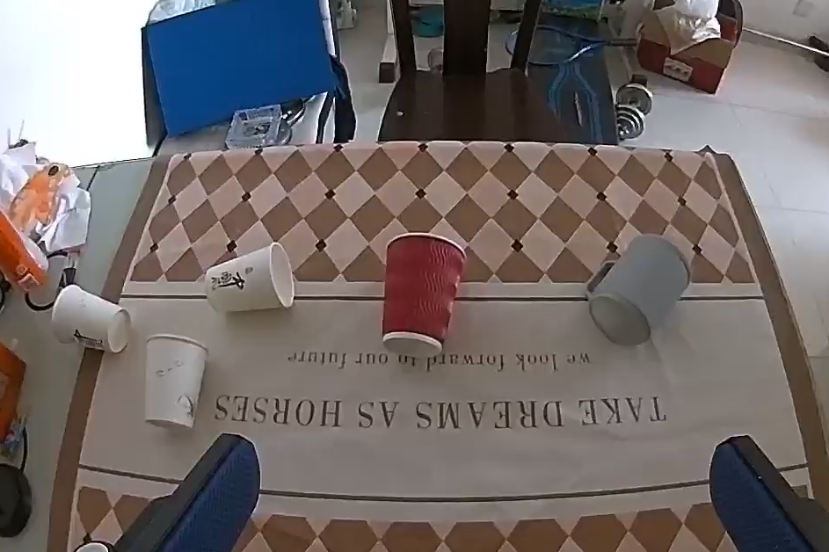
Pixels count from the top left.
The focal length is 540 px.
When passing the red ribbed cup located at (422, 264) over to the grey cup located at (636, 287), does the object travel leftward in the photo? no
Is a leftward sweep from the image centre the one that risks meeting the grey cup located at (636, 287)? no
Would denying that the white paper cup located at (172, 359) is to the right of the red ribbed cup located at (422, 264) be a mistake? no
